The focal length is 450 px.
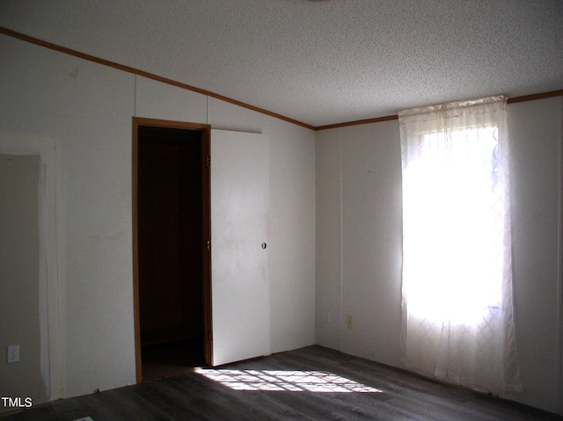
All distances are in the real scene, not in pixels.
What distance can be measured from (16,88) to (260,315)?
9.29 feet

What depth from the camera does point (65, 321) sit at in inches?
133

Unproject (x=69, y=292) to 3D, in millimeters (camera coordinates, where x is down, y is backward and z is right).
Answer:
(625, -3402, -1624)

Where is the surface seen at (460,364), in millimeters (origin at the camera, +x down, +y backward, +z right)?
(1260, -3643, 1465)

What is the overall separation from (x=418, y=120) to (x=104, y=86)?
8.81ft

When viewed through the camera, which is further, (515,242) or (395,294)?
(395,294)

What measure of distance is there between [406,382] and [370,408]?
66 cm

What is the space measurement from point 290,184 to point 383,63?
6.48ft

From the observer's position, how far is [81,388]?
344 cm

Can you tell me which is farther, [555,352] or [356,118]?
[356,118]

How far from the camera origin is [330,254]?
4816 mm

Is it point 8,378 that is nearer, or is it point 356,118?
point 8,378

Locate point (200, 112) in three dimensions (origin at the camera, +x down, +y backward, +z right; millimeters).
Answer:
(-903, -4117, -753)

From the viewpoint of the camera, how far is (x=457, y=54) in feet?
9.12

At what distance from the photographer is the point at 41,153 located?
10.8 ft

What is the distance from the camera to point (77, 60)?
3.48m

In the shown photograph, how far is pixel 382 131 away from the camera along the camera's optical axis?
4316 millimetres

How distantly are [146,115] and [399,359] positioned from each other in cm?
315

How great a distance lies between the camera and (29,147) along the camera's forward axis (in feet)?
10.7

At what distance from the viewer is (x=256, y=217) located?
173 inches

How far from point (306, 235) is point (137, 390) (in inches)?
90.4
